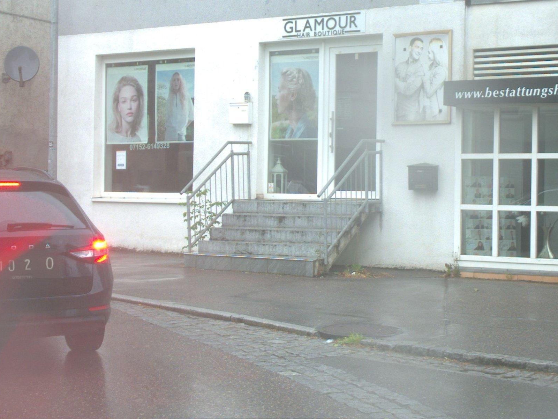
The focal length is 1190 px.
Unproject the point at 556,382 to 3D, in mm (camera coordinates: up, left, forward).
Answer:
(-1266, -2051, 8873)

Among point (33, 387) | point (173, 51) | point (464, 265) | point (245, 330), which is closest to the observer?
point (33, 387)

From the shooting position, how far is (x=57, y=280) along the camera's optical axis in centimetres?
851

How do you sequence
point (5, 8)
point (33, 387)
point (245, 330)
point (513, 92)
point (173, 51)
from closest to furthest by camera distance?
point (33, 387) < point (245, 330) < point (513, 92) < point (173, 51) < point (5, 8)

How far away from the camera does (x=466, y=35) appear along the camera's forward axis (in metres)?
16.2

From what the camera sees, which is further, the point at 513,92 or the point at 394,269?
the point at 394,269

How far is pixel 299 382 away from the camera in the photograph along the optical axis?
28.5 ft

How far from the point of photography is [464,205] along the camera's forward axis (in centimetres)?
1592

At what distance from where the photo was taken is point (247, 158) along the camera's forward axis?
18243 millimetres

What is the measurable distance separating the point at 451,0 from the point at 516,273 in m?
3.81

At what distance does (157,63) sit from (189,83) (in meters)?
0.80

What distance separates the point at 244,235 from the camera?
55.3 ft

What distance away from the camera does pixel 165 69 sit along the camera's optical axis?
765 inches

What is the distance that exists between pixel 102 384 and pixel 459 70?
9187mm

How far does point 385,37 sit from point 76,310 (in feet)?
31.5

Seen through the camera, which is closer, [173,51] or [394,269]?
[394,269]

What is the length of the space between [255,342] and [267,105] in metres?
8.02

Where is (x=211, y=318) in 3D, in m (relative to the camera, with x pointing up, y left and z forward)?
(-1.08, 0.67, 11.90)

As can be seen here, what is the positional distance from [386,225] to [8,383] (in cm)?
929

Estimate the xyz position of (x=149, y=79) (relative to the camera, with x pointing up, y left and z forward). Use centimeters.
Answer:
(213, 213, 1968)

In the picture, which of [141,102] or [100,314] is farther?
[141,102]

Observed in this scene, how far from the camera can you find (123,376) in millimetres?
8518

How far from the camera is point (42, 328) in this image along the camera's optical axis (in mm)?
8422
